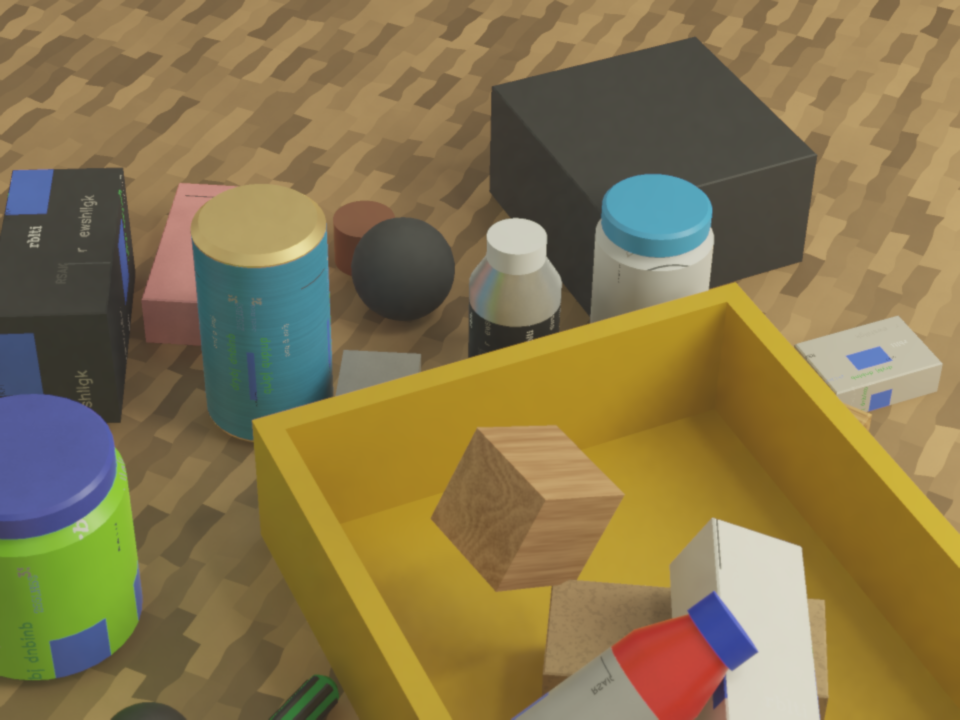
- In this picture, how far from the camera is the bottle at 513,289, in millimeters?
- It's about 1047 millimeters away.
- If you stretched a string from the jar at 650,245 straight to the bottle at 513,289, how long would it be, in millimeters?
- Around 73 millimeters.
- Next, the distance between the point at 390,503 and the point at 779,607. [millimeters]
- Close to 234 millimeters.
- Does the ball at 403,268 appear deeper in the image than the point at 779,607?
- Yes.
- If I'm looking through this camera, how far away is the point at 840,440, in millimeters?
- I'd estimate 974 millimeters.
